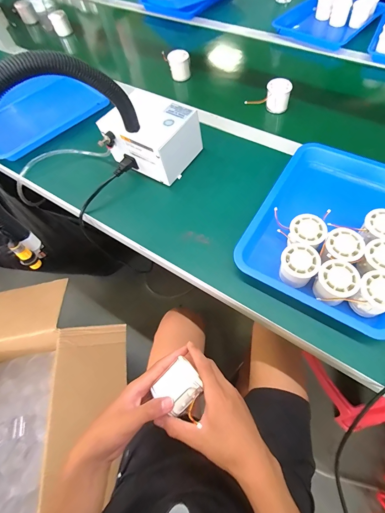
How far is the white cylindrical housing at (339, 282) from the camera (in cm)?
42.5
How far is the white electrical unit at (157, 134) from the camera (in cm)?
58.1
